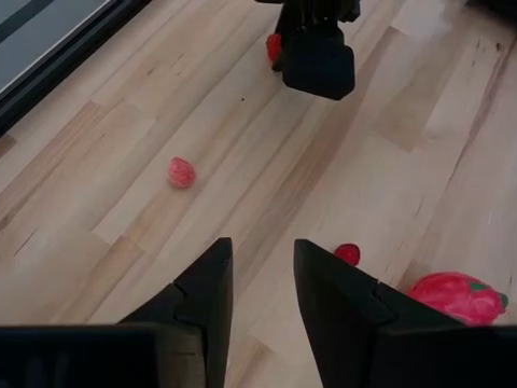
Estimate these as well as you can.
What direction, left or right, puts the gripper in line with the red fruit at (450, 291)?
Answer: Right.
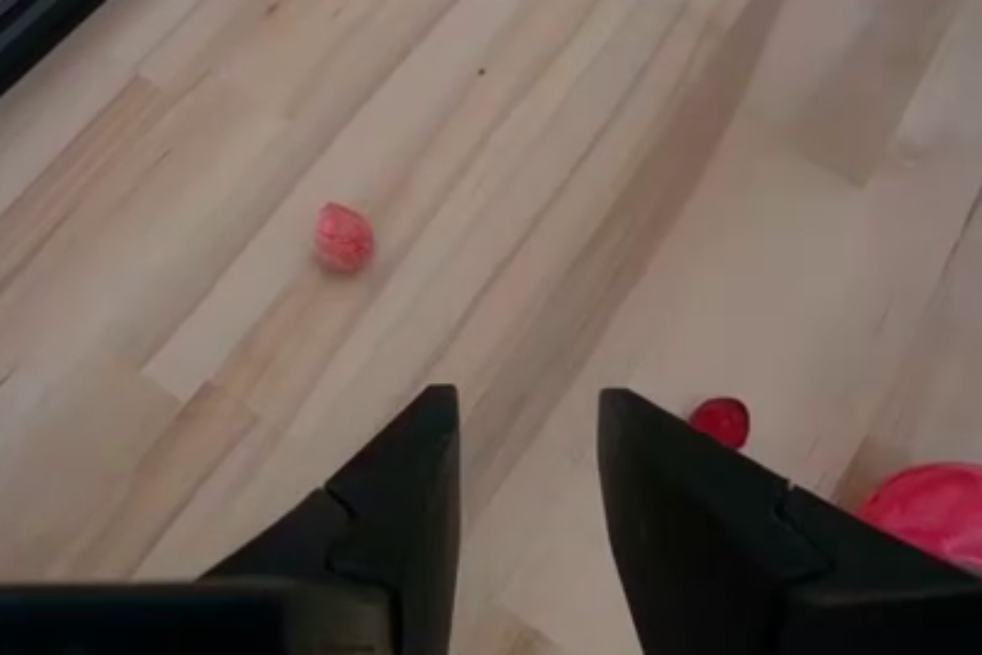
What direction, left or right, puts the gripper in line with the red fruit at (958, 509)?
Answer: Right.
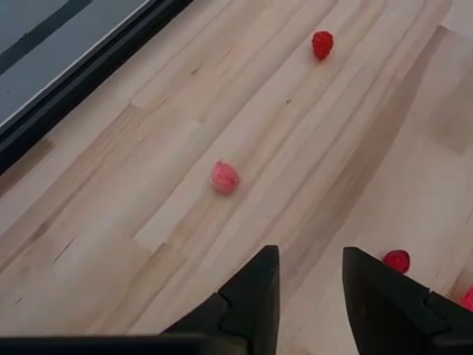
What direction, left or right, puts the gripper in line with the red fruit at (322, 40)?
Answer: Right.
